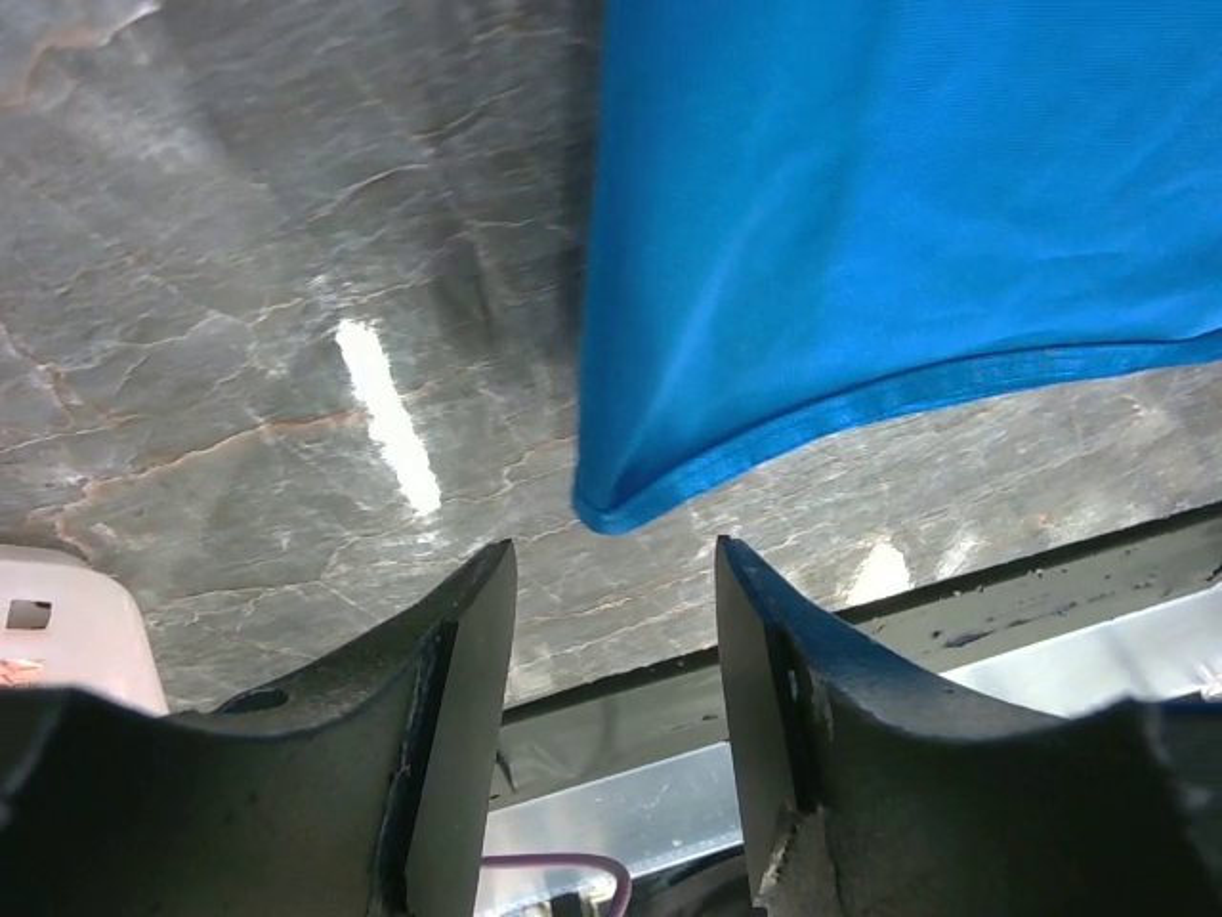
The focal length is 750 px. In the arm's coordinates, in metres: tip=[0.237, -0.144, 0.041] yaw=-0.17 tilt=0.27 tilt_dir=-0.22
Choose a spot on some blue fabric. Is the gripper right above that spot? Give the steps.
Blue fabric: pixel (871, 211)
Going straight down, the gripper lands at: (572, 429)
Offset right in the picture ≈ 0.060 m
Offset up in the picture ≈ 0.048 m
Picture right, in the arm's axes = (cos(yaw), sin(yaw)) = (cos(-0.17), sin(-0.17)) = (0.986, -0.169)
Picture up, in the arm's axes = (-sin(yaw), cos(yaw)) = (0.169, 0.986)
Move = offset right * picture right + offset up * picture up = 0.060 * (0.986, -0.169) + 0.048 * (0.169, 0.986) = (0.067, 0.037) m
New position = tip + move = (0.237, -0.144) + (0.067, 0.037) = (0.304, -0.107) m
Length of the move = sqrt(0.067^2 + 0.037^2) = 0.077 m
Lined up (within 0.02 m)? 0.077 >= 0.02, so no
